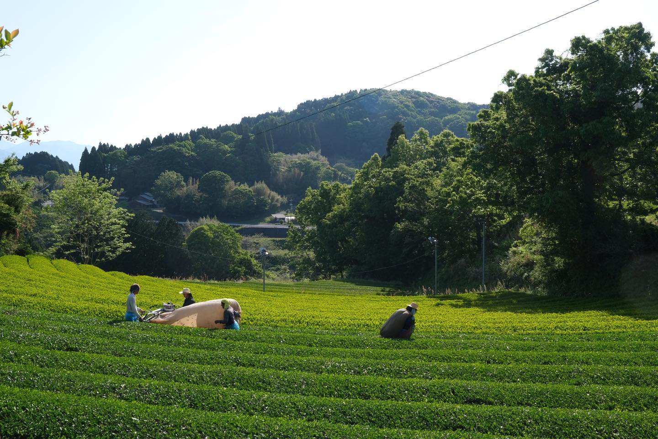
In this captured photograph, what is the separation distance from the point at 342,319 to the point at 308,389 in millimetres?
9857

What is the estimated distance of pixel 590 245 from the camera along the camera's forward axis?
94.5ft

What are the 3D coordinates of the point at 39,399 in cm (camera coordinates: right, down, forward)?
(-480, 299, 905)

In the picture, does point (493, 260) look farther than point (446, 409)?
Yes

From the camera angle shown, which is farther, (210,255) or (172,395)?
(210,255)

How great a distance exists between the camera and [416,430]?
8.89 meters

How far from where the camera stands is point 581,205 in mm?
28906

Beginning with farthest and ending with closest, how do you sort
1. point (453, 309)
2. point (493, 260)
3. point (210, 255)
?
1. point (210, 255)
2. point (493, 260)
3. point (453, 309)

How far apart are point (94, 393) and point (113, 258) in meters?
57.9

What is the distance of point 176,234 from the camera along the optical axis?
227 feet

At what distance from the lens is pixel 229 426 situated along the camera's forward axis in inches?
338

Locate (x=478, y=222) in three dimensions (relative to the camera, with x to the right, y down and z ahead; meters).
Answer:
(12.84, 0.25, 46.75)

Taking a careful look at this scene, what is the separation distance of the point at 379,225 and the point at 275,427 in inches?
2025

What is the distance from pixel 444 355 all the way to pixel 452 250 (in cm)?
3695

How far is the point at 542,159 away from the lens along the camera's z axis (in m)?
29.7

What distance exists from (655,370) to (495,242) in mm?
36015

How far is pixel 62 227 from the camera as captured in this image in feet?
170

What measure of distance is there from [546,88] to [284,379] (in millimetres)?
23607

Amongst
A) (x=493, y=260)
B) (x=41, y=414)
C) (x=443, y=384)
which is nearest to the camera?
(x=41, y=414)

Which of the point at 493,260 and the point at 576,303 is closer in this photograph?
the point at 576,303

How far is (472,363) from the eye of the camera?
12586mm

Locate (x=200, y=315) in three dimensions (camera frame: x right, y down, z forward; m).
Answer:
(-3.93, 2.95, 16.69)

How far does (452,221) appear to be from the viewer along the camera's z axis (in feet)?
157
